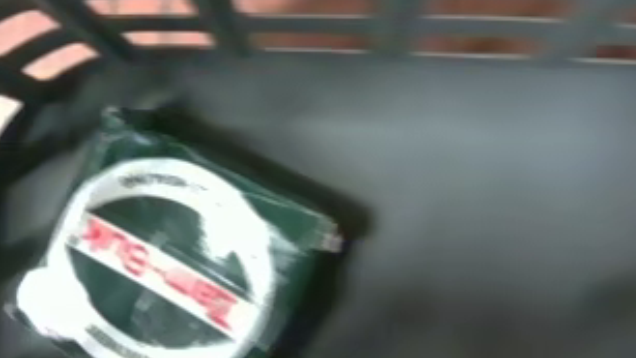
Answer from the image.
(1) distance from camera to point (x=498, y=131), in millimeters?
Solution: About 182 millimeters
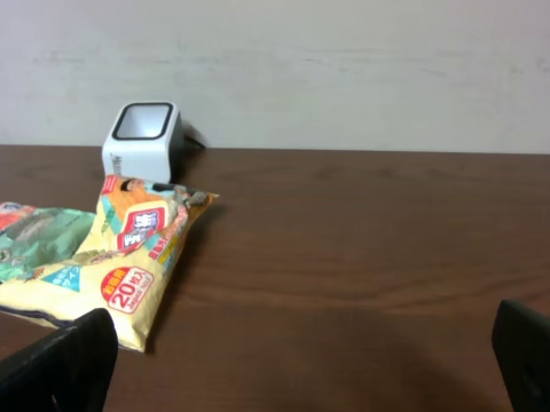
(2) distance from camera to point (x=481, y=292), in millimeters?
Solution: About 328 millimeters
